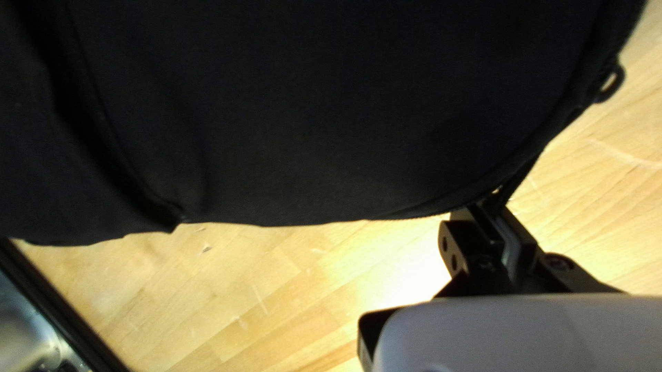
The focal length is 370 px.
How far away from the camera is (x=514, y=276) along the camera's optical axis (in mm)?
119

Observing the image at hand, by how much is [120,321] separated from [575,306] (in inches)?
18.01

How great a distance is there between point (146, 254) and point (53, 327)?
0.681 ft

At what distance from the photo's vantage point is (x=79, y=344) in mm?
425

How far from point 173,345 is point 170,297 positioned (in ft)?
0.216

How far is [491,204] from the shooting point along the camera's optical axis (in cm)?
13.8

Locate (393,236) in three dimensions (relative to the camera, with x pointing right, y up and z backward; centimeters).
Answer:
(4.6, -3.0, -25.3)

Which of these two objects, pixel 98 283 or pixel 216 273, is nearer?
pixel 216 273

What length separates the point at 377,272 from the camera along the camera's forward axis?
26.7 cm

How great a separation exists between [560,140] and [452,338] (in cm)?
17.2

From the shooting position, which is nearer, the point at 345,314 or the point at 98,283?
the point at 345,314

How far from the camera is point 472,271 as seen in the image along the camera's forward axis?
11.0cm

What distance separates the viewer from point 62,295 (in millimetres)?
435

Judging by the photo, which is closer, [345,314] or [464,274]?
[464,274]

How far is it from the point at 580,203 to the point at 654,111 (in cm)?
5.6

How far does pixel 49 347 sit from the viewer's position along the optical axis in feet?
1.500

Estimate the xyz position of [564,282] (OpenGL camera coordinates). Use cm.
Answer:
(6.8, -2.6, -10.4)

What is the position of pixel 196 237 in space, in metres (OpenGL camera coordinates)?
(-0.118, -0.040, -0.322)

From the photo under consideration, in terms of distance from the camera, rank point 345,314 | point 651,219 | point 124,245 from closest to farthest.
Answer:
point 651,219 → point 345,314 → point 124,245

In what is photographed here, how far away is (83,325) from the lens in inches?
17.16

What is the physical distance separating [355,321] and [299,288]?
0.052m

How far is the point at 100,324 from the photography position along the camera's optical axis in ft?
1.401

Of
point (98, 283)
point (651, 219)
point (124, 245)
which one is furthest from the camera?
point (98, 283)
